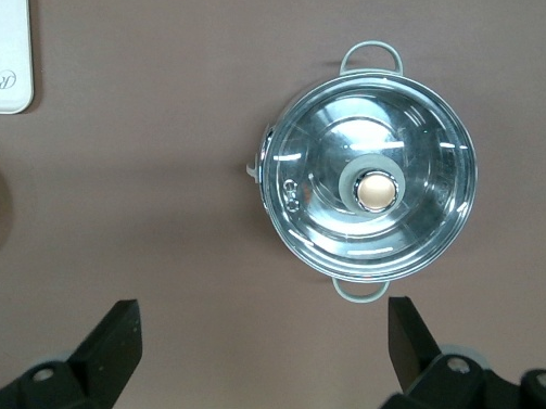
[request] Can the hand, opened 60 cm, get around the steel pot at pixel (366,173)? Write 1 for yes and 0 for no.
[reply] 1
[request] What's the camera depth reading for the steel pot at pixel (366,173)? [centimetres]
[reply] 42.3 cm
